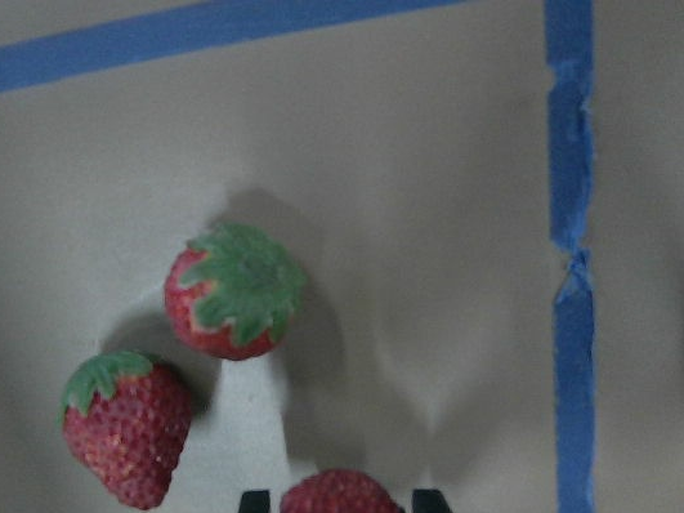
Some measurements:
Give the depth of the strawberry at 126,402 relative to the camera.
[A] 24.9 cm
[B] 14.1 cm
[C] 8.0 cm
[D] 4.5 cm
[B] 14.1 cm
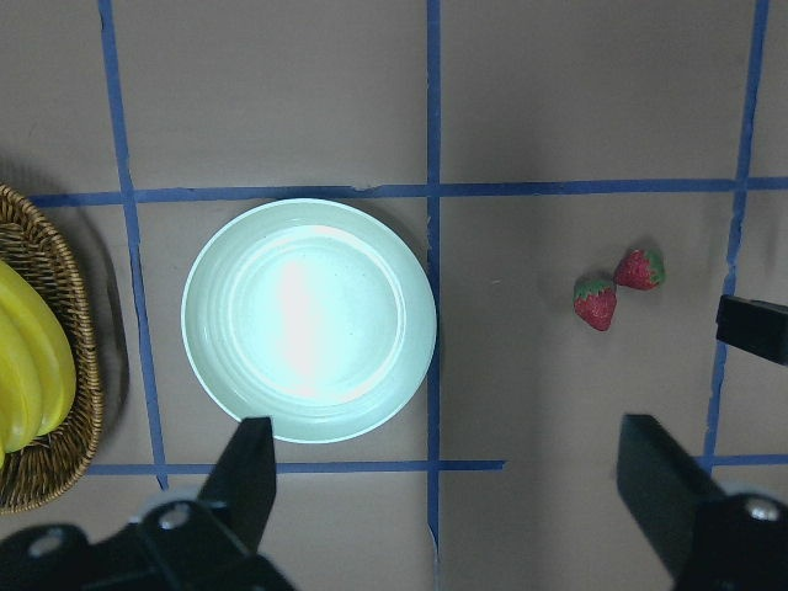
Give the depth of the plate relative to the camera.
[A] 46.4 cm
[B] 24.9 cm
[A] 46.4 cm
